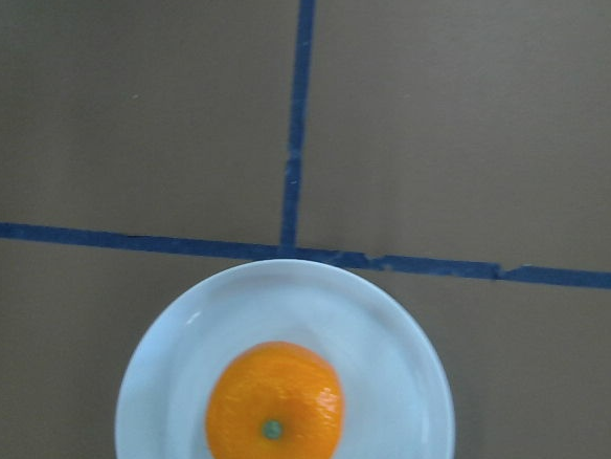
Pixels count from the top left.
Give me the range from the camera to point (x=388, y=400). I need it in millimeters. 252 mm.
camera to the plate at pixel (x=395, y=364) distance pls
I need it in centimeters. 25.1 cm.
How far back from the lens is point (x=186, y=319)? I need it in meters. 0.252 m.
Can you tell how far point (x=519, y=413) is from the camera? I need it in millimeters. 248 mm.
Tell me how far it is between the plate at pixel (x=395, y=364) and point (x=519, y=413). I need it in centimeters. 6.8 cm.
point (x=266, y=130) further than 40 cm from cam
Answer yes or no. No.
